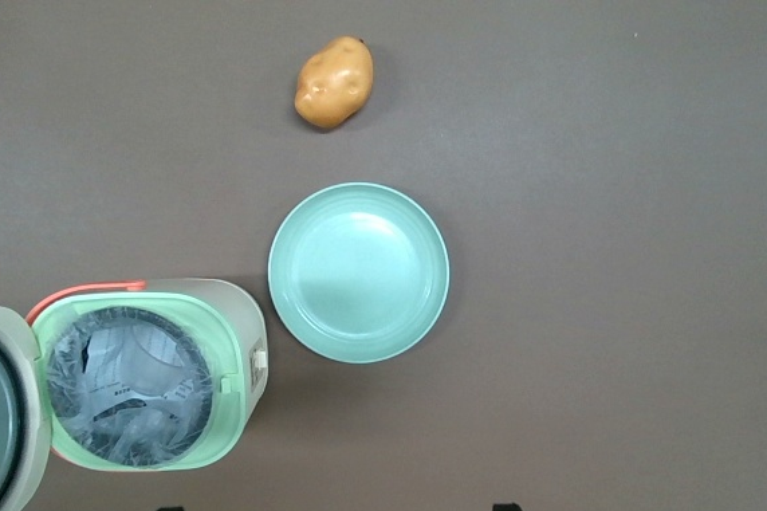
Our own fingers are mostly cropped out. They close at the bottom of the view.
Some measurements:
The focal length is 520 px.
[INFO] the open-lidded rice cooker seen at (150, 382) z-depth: 17.6 inches
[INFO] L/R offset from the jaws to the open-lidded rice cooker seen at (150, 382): 7.4 inches left
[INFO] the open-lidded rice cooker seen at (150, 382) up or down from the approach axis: down
